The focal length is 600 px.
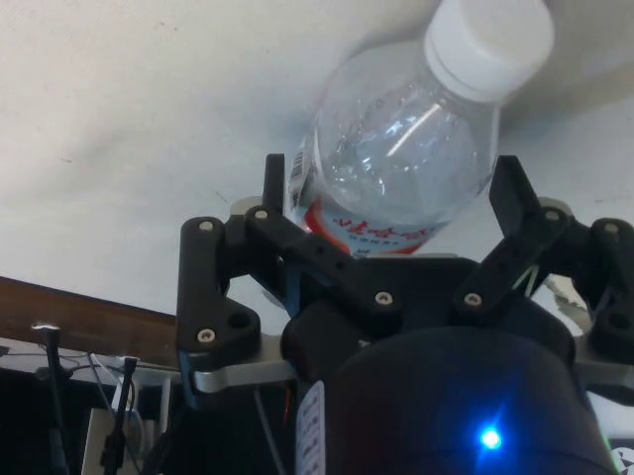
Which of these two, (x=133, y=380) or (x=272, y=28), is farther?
(x=133, y=380)

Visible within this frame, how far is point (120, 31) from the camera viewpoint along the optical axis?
22.0cm

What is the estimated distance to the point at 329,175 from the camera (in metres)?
0.210

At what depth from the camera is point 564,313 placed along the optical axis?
0.507 meters

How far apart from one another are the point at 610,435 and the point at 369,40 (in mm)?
454

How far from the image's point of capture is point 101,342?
104.3 centimetres

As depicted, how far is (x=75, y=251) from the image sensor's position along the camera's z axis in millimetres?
465

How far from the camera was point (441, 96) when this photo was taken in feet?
0.584

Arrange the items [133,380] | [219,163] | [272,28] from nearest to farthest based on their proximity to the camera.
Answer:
[272,28], [219,163], [133,380]

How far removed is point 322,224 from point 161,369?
1.277 metres

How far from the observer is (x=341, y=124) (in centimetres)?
20.4

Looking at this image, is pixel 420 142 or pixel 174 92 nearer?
pixel 420 142

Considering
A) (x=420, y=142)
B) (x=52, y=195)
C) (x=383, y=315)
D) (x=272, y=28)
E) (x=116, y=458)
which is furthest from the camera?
(x=116, y=458)

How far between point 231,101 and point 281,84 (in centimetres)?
2.6

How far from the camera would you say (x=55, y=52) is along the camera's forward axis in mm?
234

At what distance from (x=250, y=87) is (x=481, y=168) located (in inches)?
4.04

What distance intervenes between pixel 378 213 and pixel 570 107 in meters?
0.100

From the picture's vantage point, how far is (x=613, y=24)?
0.202m

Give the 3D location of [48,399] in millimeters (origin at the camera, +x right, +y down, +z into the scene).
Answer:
(-763, 427, 1713)

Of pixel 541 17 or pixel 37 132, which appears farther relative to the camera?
pixel 37 132

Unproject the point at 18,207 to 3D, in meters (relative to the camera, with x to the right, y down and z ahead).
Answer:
(-0.191, -0.026, 0.387)

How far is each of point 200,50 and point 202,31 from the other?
0.011 meters

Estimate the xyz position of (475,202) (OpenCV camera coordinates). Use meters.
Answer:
(0.087, -0.026, 0.336)
